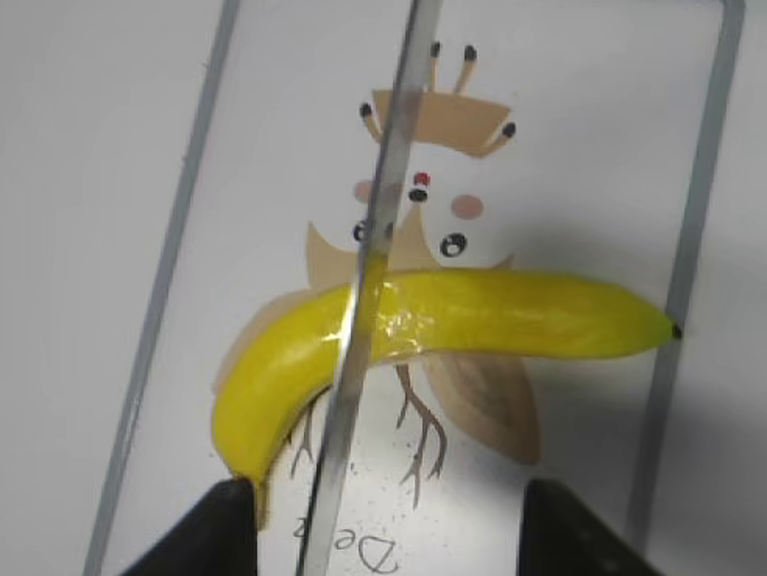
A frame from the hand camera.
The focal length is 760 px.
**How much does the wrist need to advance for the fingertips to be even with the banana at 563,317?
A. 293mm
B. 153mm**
B

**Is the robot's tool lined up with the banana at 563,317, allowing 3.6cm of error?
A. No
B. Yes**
A

